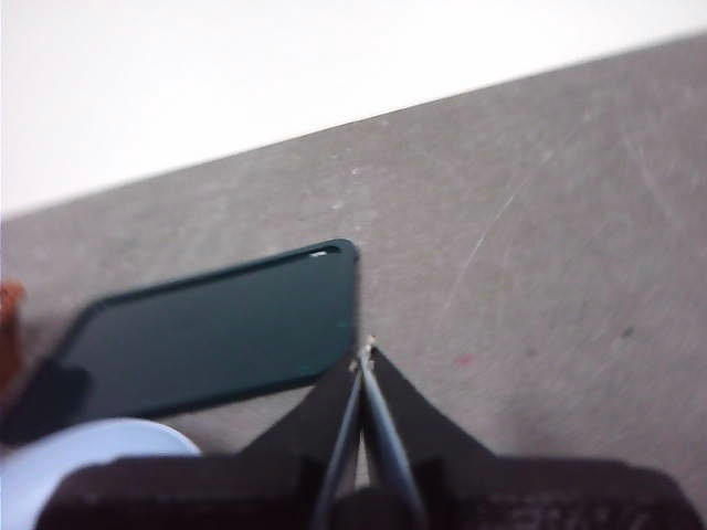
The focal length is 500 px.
(1) Find the depth of the spot at (x=255, y=96). (Unit: centimetres) Leave out the unit.
Solution: 73.6
(2) Estimate the camera's range to the dark tray at (x=222, y=331). (Unit: centimetres) Leave out the unit.
Solution: 37.5
(3) I need to know which of the spot at (x=215, y=243) and the spot at (x=6, y=356) is farther from the camera.
Solution: spot at (x=215, y=243)
(4) Quick one: how much further out is the spot at (x=306, y=127) than the spot at (x=309, y=387)? (Unit: centimetres) Leave out the unit.
Solution: 45.0
